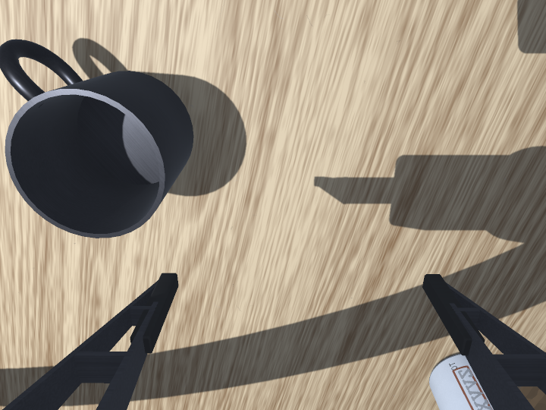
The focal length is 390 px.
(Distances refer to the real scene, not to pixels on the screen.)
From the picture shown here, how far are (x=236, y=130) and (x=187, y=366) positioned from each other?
0.25 metres

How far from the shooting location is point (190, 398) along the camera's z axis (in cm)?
41.9

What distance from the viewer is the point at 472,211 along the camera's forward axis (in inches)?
12.75

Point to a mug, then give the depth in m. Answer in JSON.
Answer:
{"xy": [93, 144], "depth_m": 0.299}

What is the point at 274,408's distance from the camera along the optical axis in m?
0.42

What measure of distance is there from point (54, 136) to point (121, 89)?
0.07m

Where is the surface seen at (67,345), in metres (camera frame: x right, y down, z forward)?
(-0.203, 0.138, 0.389)

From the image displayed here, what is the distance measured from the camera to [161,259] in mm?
346

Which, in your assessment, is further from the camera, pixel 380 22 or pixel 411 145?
pixel 411 145

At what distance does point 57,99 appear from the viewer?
0.23m

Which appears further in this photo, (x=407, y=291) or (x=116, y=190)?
(x=407, y=291)

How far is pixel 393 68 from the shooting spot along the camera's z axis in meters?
0.28

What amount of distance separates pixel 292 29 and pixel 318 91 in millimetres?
45

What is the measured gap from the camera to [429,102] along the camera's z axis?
0.943 feet

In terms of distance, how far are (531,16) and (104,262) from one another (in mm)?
377

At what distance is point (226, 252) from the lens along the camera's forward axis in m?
0.34

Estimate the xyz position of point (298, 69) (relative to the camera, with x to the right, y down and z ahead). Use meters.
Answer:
(0.018, -0.096, 0.279)

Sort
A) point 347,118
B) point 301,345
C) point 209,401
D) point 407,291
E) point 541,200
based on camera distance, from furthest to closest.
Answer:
1. point 209,401
2. point 301,345
3. point 407,291
4. point 541,200
5. point 347,118
